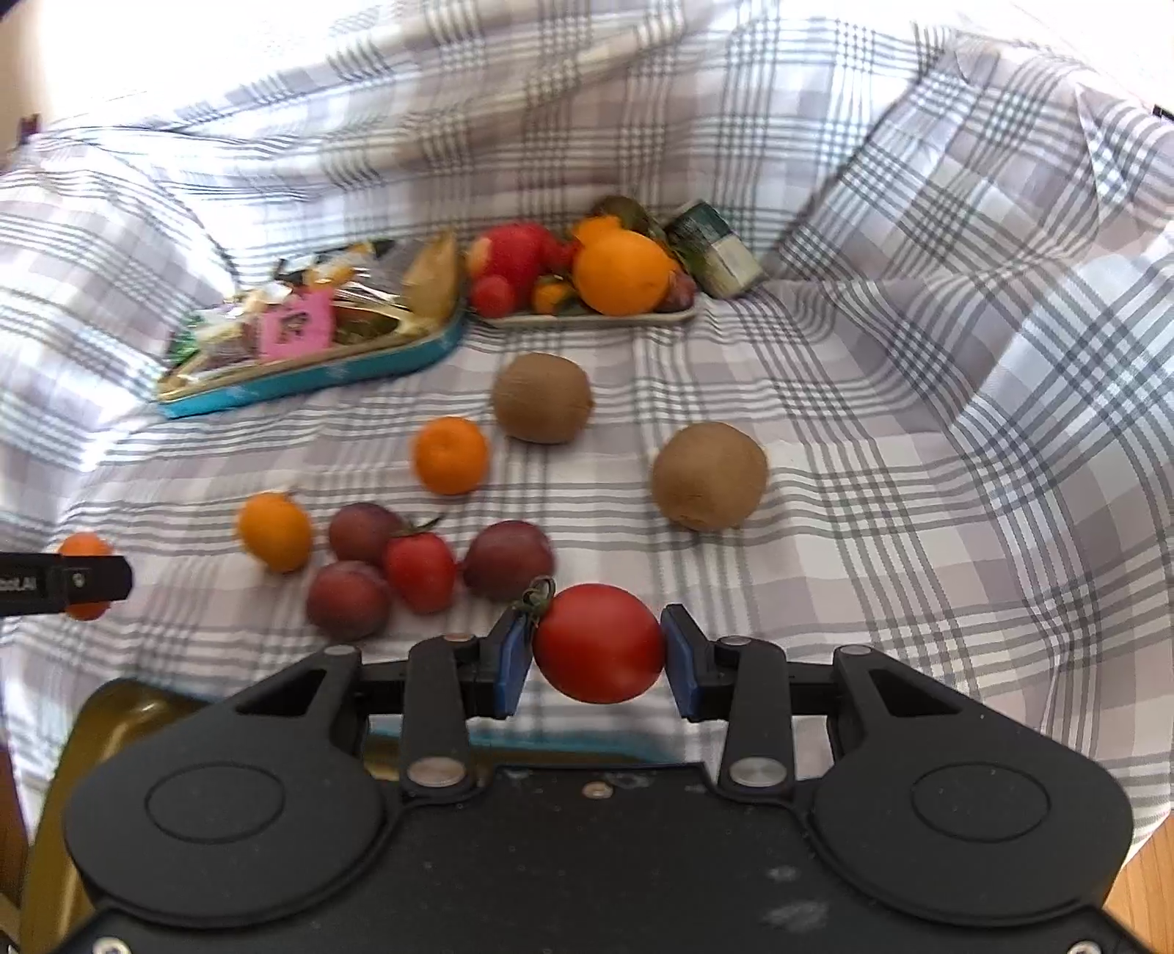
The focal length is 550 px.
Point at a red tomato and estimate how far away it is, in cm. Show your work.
Location: (596, 641)
Edge pixels: (543, 616), (658, 674)
Size in pixels = sqrt((658 - 543)^2 + (674 - 616)^2) = 129 px
True size ≈ 2.9 cm
Distance = focal length * true size / size in pixels = 550 * 2.9 / 129 = 12.4 cm
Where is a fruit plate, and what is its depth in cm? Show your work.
Location: (650, 319)
Edge pixels: (476, 320), (696, 313)
Size in pixels = sqrt((696 - 476)^2 + (320 - 313)^2) = 220 px
True size ≈ 17.6 cm
Distance = focal length * true size / size in pixels = 550 * 17.6 / 220 = 44.0 cm
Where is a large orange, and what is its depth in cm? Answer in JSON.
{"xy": [621, 273], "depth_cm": 37.9}
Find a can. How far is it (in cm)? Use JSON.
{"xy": [711, 249], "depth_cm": 46.4}
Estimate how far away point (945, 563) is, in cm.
23.8
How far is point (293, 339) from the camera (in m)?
0.39
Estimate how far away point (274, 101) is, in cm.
37.8
